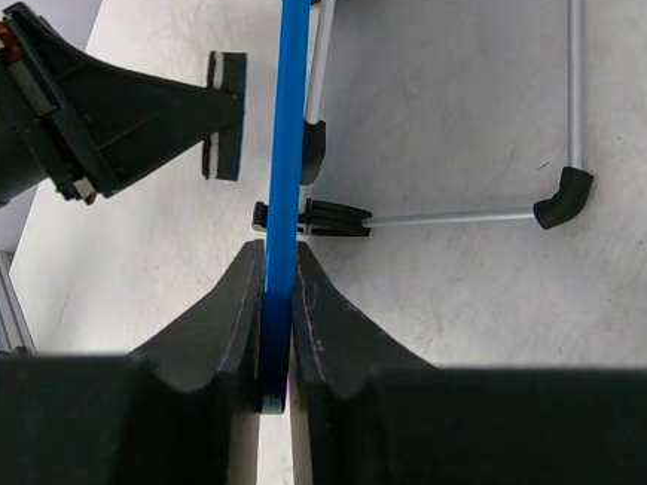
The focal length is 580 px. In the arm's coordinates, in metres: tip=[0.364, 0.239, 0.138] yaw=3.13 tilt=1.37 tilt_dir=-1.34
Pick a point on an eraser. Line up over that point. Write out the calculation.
Eraser: pixel (229, 155)
Going straight down, the gripper lands at: (521, 309)
Offset right in the picture ≈ -0.126 m
Offset up in the picture ≈ 0.094 m
Picture right, in the arm's axes = (cos(yaw), sin(yaw)) = (cos(3.13), sin(3.13)) = (-1.000, 0.012)
Picture up, in the arm's axes = (-sin(yaw), cos(yaw)) = (-0.012, -1.000)
Move = offset right × picture right + offset up × picture up = -0.126 × (-1.000, 0.012) + 0.094 × (-0.012, -1.000) = (0.125, -0.096) m
Goal = tip + move = (0.364, 0.239) + (0.125, -0.096) = (0.489, 0.143) m
Distance to move = √(0.125² + (-0.096)²) = 0.158 m
Lined up before moving (within 0.02 m)? 0.158 ≥ 0.02, so no
